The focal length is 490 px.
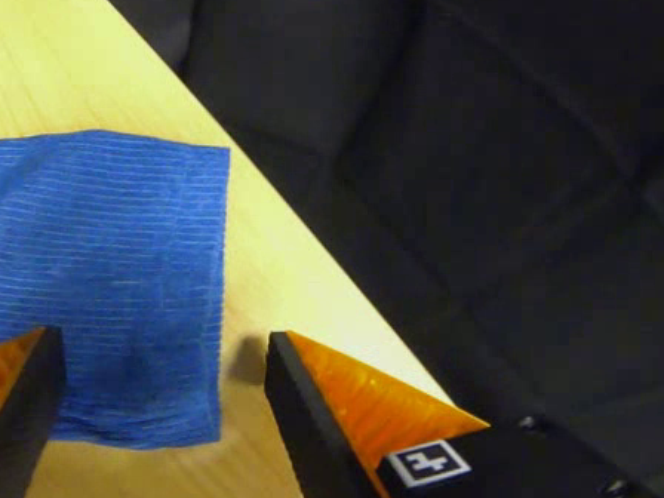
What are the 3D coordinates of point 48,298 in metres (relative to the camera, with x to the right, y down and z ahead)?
(-0.090, 0.022, 0.134)

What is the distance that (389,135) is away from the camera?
0.609m

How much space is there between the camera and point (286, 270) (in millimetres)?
170

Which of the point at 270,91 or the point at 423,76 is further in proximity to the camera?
the point at 270,91

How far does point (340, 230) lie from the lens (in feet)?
2.420

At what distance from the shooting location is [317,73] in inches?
22.80

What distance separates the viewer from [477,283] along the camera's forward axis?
2.124ft

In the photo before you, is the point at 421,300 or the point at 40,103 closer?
the point at 40,103

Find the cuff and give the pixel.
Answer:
(202, 292)

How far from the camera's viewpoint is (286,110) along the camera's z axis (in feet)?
2.094

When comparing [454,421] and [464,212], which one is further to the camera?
[464,212]

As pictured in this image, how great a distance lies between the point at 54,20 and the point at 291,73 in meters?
0.434

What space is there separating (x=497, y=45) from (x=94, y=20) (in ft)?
1.363

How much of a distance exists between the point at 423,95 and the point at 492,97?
0.312 ft

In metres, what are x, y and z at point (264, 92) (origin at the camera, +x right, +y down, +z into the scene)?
(-0.086, -0.243, 0.616)

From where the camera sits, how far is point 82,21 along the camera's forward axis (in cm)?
18.4

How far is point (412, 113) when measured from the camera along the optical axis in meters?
0.568

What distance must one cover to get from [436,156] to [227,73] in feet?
1.029
